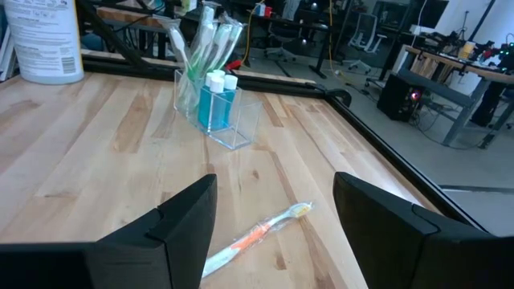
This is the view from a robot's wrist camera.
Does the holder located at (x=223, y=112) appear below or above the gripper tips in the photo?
Above.
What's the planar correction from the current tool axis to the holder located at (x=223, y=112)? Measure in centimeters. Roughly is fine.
7 cm left and 6 cm down.
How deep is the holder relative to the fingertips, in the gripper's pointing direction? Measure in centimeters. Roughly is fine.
Approximately 36 cm.
